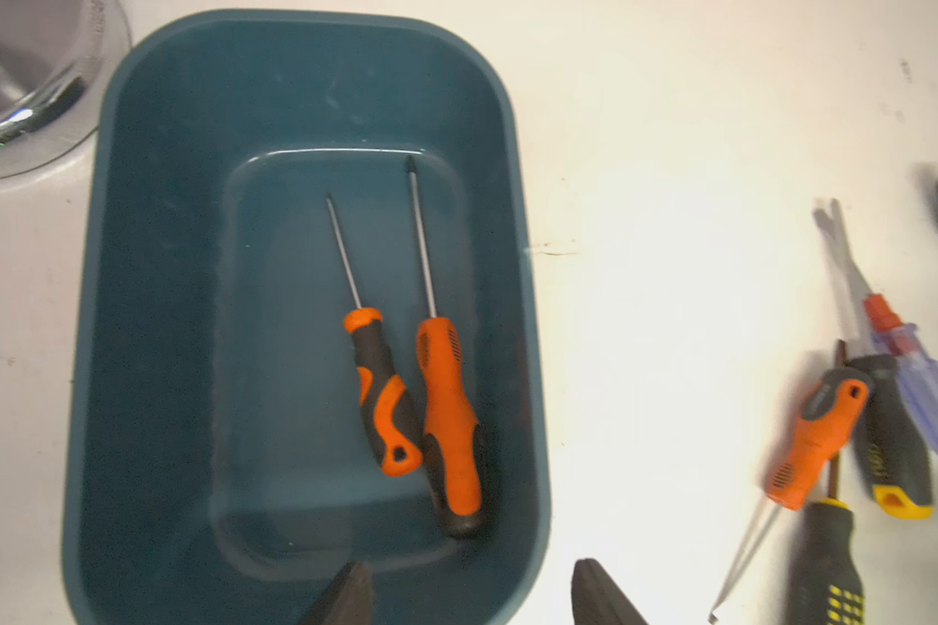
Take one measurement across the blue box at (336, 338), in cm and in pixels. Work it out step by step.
True size ≈ 17.1 cm
Opposite edges: (77, 338), (538, 338)
Apparent size = 538 - 77 = 461 px
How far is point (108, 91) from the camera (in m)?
0.145
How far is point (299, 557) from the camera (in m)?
0.183
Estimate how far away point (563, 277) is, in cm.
22.9
